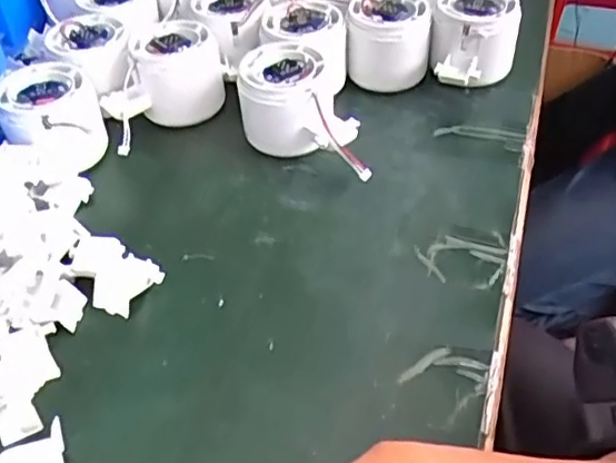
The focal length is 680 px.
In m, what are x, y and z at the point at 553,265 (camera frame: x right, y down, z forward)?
(0.260, 0.036, 0.718)

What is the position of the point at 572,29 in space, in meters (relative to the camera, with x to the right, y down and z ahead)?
(0.825, -0.630, 2.124)

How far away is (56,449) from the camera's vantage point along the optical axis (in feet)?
0.936

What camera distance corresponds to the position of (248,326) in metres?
0.342

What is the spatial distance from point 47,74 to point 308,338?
23.4 centimetres

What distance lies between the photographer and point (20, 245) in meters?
0.358

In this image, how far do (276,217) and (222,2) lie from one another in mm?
185

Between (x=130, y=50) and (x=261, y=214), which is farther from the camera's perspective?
(x=130, y=50)

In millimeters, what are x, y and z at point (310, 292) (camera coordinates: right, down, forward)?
(1, 32, 357)

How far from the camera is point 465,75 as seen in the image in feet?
1.462

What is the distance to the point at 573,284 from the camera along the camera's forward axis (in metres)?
0.727

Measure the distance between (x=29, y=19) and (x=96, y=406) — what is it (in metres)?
0.340

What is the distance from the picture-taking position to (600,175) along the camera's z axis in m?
0.736

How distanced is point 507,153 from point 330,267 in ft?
0.476

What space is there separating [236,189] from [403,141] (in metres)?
0.113

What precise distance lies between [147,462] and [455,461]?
14.5 centimetres

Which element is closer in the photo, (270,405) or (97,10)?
(270,405)

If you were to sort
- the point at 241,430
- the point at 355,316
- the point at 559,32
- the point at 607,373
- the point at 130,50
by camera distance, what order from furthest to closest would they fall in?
1. the point at 559,32
2. the point at 130,50
3. the point at 355,316
4. the point at 241,430
5. the point at 607,373

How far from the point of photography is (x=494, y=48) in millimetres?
454

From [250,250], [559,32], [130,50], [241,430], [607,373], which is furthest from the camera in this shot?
[559,32]

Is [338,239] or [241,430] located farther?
[338,239]

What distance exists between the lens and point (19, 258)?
0.354m

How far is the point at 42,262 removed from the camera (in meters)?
0.356
